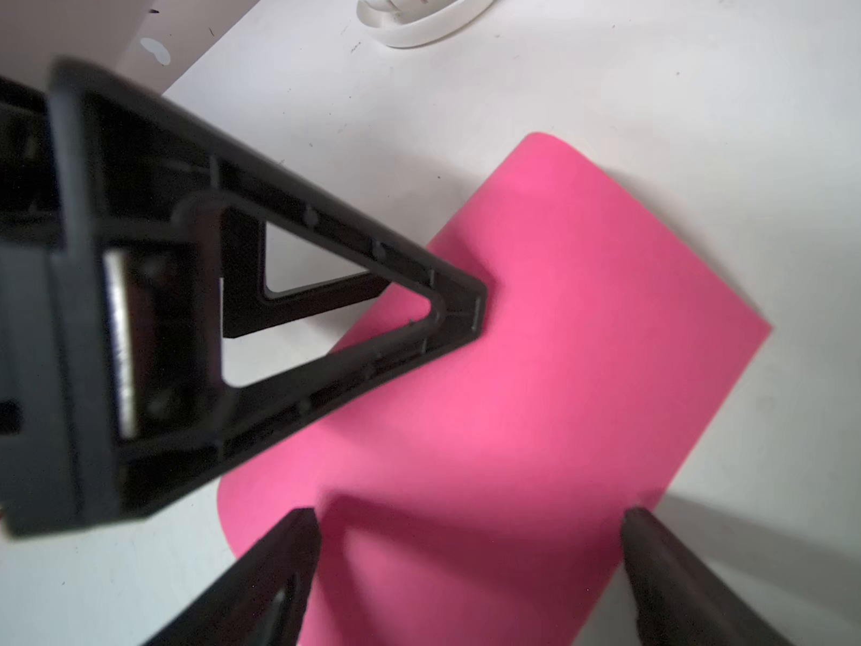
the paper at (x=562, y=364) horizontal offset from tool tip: 2.8 centimetres to the right
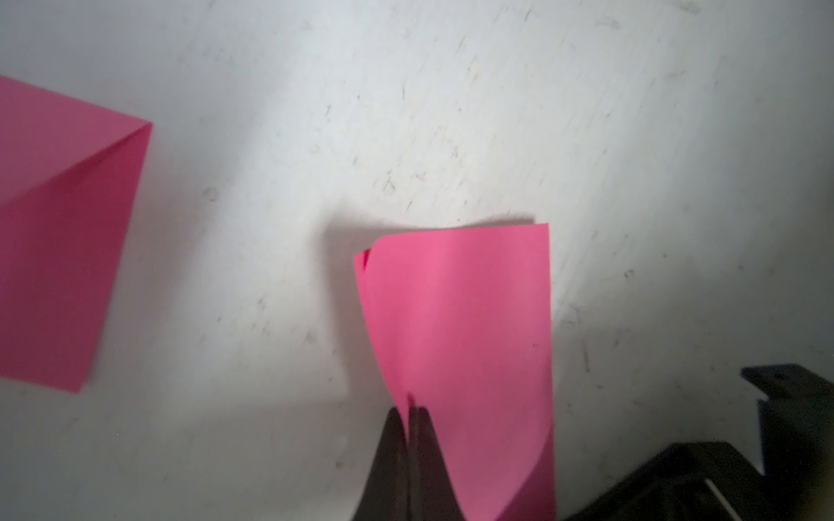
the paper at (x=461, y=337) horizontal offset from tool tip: 1.5 centimetres to the right
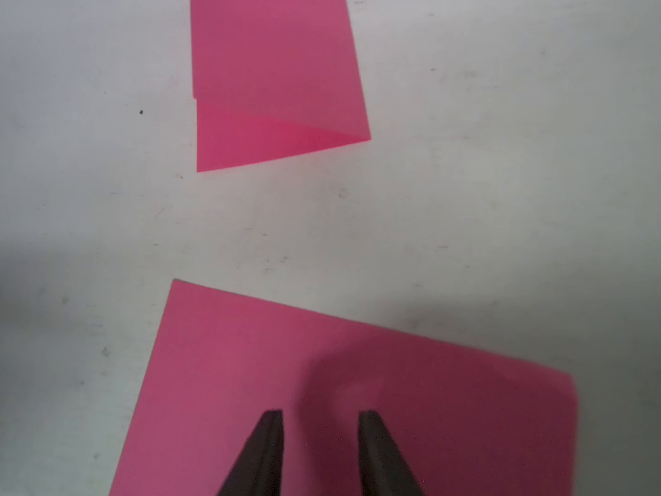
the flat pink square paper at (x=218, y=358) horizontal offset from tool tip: 3.9 centimetres to the left
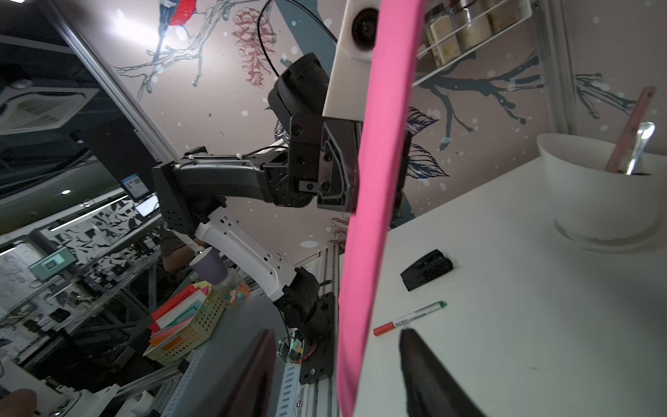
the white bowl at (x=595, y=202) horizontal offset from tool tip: 36.4 centimetres to the right
